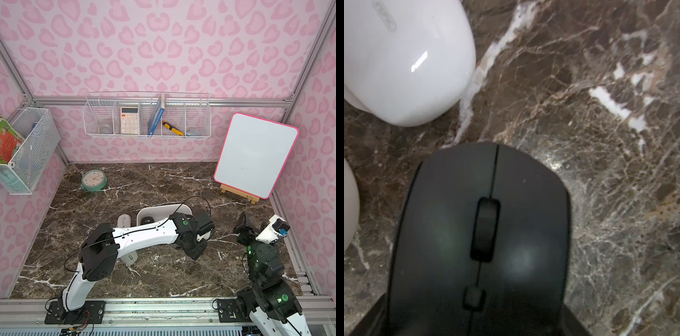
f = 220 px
The camera's distance to the black mouse near (481, 247) comes out to 63 mm.
Between the spot at pixel (524, 10) and the spot at pixel (653, 131), the one that lies farther from the camera is the spot at pixel (653, 131).
The spot at pixel (583, 226) has a depth from the camera of 147 mm.
